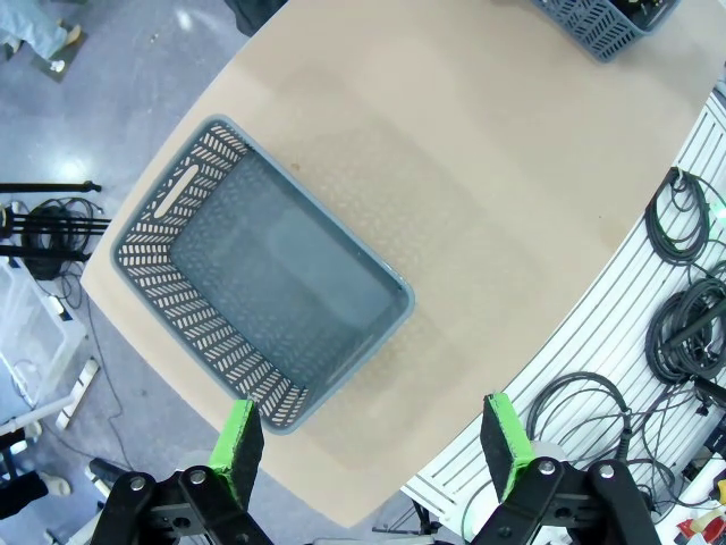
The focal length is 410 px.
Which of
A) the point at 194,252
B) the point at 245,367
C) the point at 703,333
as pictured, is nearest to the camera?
the point at 245,367

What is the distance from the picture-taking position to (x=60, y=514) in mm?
1667

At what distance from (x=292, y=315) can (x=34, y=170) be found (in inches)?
73.64

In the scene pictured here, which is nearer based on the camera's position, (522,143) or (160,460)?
(522,143)

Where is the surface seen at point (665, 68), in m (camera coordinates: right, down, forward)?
(0.487, -0.329, 0.465)

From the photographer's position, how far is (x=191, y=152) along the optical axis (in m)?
0.424

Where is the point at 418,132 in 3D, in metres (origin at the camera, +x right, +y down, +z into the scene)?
(0.074, -0.185, 0.510)

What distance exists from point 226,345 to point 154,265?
147 millimetres

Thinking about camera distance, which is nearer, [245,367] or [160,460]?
[245,367]

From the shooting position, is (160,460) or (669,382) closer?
(669,382)

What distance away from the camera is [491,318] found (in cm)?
52.0

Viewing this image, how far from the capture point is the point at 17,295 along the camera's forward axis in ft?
4.566

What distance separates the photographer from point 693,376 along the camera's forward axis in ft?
1.938

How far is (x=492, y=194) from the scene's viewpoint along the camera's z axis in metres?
0.508

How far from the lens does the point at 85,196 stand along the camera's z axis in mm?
1476

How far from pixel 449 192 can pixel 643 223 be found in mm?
418

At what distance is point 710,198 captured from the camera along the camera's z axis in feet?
1.975

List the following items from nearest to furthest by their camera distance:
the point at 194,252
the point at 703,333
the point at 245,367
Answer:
the point at 245,367 → the point at 194,252 → the point at 703,333

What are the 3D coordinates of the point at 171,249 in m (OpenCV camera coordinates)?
(-0.271, -0.036, 0.543)

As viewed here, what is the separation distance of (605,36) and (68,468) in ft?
8.531

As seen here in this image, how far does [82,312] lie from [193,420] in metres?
0.692

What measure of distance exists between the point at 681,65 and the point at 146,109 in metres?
1.736

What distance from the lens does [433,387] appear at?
53.3 cm
